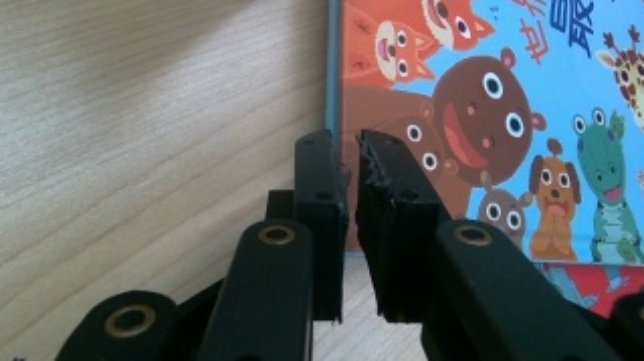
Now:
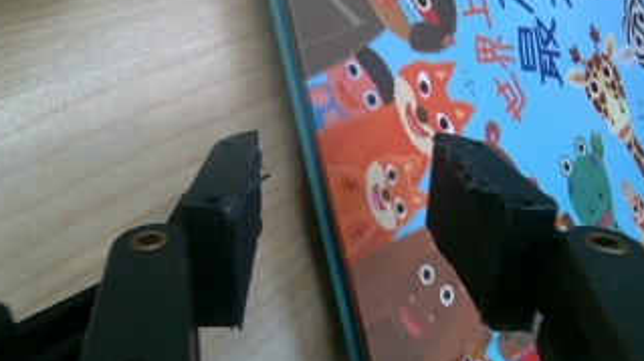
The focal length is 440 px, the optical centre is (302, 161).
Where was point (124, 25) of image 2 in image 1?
[265, 54]
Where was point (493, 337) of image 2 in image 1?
hidden
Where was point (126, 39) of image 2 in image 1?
[268, 66]
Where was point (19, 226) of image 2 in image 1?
[201, 223]
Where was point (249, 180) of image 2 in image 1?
on the gripper
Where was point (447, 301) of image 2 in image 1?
hidden
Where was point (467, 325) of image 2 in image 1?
hidden
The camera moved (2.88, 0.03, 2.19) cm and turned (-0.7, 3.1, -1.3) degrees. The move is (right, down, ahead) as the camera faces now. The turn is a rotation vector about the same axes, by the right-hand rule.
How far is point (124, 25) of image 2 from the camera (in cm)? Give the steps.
In image 1: (265, 54)
Lens distortion: small
Without the rotation = (265, 54) rotated by (0.7, -3.1, 1.3) degrees = (243, 47)
Shift in x = 243 − 124 = 119 px
Pixels from centre = 243 − 302 = -59 px
Depth = (focal length × move right − pixels from centre × move ahead) / shift = (440 × 2.88 − (-59) × 2.19) / 119 = (1267.2 − (-129.21)) / 119 = 1396.41 / 119 = 11.7 cm
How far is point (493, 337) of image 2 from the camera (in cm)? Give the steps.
In image 1: hidden, so can't triangulate
Depth ≈ 14.1 cm
